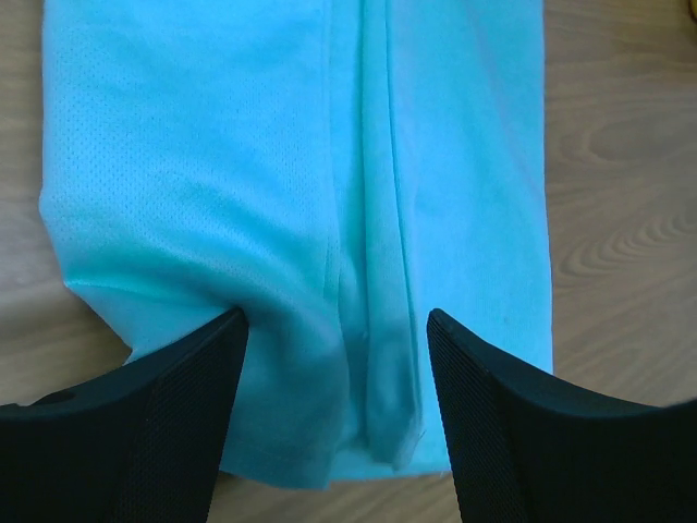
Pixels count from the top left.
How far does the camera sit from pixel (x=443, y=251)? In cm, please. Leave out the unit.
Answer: 18.9
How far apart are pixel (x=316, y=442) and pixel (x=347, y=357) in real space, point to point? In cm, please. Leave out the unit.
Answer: 3.2
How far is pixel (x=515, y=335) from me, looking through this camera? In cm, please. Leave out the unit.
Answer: 20.8
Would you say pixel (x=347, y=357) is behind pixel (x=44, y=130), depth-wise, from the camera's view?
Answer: yes
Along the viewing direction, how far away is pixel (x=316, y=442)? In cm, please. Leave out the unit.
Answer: 14.9
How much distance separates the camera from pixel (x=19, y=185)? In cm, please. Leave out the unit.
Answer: 12.2
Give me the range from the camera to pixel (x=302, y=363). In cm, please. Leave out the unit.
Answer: 14.5
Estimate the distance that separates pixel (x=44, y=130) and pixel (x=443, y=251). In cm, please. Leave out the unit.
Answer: 14.9
